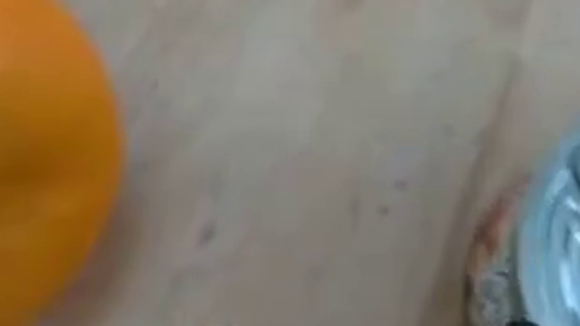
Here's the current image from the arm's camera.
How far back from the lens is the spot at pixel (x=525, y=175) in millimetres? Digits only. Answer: 164
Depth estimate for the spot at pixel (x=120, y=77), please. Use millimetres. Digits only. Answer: 163
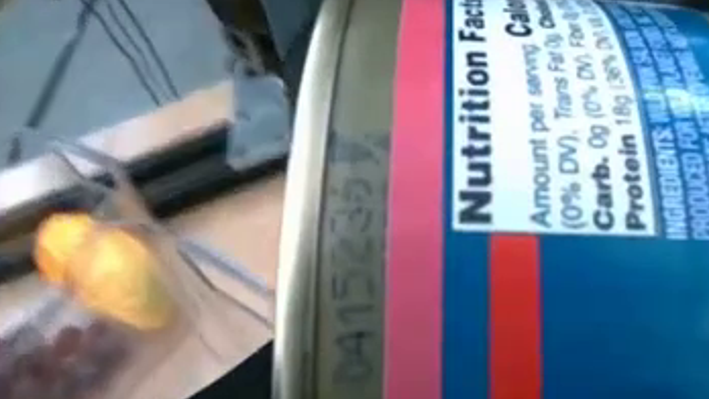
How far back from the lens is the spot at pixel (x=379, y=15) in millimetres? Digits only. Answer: 67
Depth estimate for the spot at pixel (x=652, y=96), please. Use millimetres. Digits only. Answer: 58
